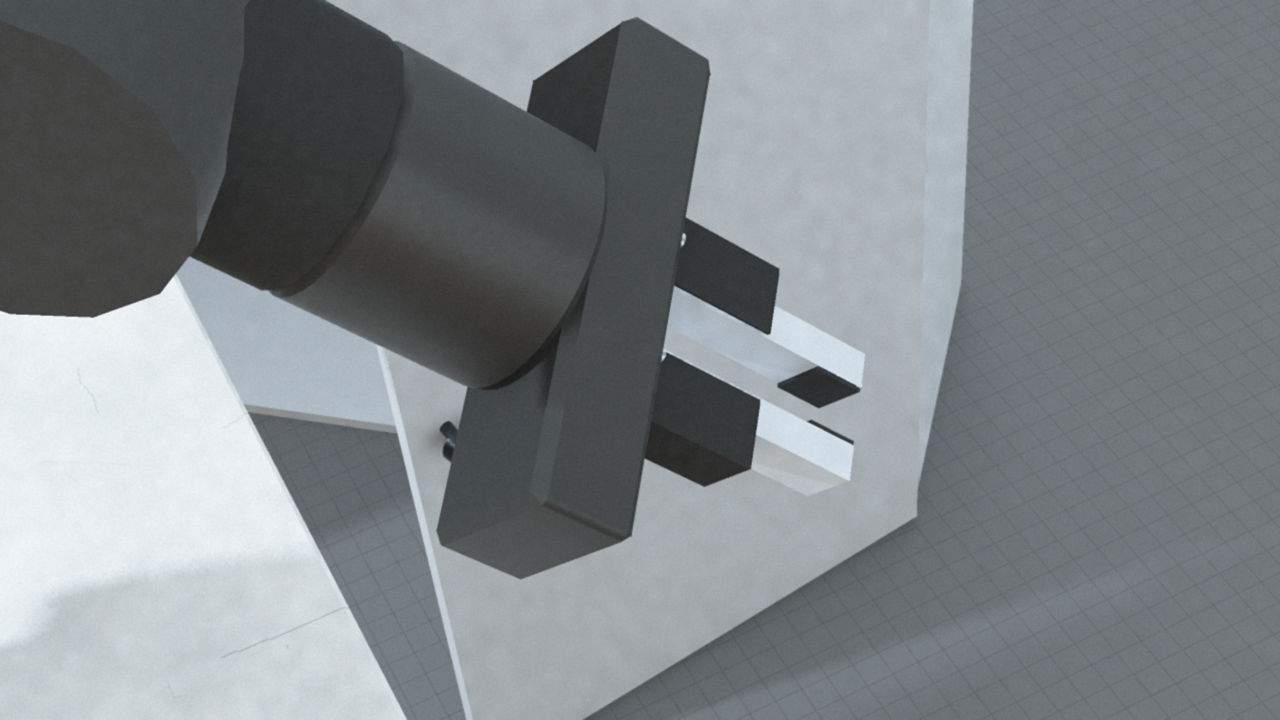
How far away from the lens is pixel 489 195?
1.720 ft

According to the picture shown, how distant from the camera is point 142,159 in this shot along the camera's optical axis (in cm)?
46.3

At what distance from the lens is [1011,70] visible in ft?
7.529

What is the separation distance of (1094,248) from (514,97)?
0.937 meters

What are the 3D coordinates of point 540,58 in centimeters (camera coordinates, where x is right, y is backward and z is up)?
(-5.9, -131.9, 17.9)

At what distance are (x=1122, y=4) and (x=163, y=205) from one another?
2007 mm

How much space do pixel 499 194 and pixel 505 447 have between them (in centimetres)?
6.3

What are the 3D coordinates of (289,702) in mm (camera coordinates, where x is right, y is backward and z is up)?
(-138, -872, -135)

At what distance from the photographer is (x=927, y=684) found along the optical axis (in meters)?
1.794

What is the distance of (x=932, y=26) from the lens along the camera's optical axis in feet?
5.164

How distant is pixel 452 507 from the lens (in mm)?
551

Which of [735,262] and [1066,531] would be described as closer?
[735,262]

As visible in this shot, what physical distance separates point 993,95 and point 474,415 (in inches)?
70.03

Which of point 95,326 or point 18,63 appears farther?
point 95,326

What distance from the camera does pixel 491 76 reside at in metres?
1.305

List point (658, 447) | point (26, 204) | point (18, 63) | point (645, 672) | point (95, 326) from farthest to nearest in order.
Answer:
point (645, 672) > point (95, 326) > point (658, 447) > point (26, 204) > point (18, 63)

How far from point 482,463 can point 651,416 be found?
0.044 m

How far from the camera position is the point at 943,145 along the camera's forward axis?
176.1 centimetres

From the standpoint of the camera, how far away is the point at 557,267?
0.534m

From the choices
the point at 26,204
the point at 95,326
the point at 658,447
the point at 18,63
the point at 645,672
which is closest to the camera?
the point at 18,63

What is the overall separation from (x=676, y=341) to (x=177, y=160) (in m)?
1.107

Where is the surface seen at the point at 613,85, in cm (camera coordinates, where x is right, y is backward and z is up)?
(-0.7, -57.6, 7.1)

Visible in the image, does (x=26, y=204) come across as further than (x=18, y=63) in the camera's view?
Yes
